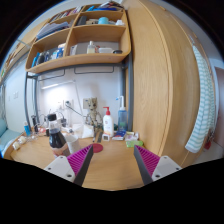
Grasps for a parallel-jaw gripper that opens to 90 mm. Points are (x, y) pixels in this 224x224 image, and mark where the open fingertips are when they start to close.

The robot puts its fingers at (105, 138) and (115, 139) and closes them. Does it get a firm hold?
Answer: No

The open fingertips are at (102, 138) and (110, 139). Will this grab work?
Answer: Yes

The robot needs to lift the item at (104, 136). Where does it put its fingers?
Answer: [[100, 137], [113, 139]]

